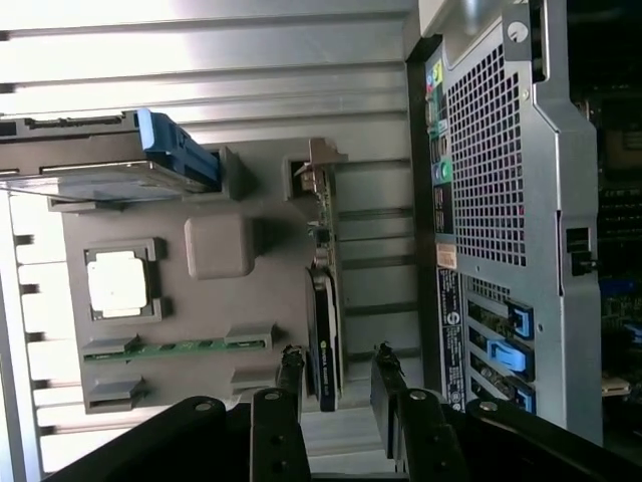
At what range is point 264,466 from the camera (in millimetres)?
74

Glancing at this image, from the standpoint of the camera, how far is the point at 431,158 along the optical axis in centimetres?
30.3

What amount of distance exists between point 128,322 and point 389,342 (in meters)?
0.209

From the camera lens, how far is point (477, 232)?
241 mm

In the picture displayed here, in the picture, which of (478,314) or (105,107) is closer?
(478,314)

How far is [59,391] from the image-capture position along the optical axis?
0.324 metres

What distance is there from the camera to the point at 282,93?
31.6 centimetres

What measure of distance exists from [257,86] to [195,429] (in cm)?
28.3

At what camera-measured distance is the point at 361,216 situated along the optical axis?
326 mm

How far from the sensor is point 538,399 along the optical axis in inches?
7.23

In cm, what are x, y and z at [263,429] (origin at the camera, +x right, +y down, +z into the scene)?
(-1.3, 4.1, 8.9)

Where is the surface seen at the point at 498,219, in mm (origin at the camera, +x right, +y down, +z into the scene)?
(97, -14, 215)

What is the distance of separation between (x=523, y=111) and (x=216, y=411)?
17.6 centimetres

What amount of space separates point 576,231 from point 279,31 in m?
0.263

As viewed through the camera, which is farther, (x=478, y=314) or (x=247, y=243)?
(x=478, y=314)

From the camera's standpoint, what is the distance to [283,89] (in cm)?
31.6

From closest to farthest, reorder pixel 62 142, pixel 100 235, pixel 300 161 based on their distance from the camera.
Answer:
pixel 62 142, pixel 300 161, pixel 100 235

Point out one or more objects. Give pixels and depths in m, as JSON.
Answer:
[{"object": "gpu", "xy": [323, 301], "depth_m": 0.246}]
